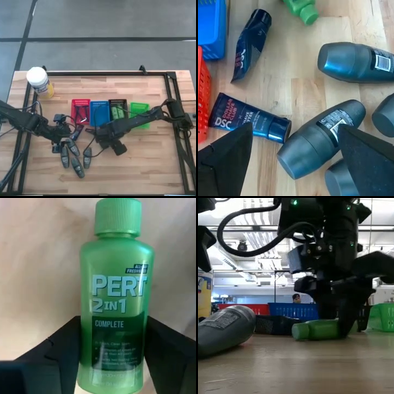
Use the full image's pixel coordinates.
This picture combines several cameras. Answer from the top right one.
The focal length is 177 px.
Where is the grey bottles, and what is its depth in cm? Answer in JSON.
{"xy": [364, 62], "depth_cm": 19.3}
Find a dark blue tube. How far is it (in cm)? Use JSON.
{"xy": [247, 44], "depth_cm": 21.3}
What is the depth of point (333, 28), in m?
0.248
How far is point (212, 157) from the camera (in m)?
0.064
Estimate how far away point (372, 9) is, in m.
0.253
